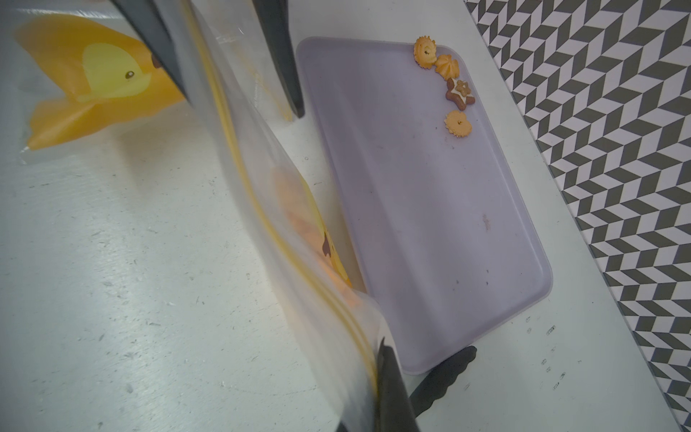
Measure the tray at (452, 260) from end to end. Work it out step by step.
Physical size ≈ 42.5 cm
Endpoints: (363, 41), (481, 335)
Size in the image = sqrt((481 - 363)^2 + (335 - 41)^2) = 317 px
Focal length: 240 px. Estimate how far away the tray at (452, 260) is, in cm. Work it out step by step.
Depth = focal length * physical size / size in the image = 240 * 42.5 / 317 = 32.2 cm
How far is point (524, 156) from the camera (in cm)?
43.4
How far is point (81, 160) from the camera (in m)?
0.211
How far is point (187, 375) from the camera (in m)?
0.195
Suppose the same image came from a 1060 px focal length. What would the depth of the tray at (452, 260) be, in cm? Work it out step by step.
Depth = focal length * physical size / size in the image = 1060 * 42.5 / 317 = 142.1 cm
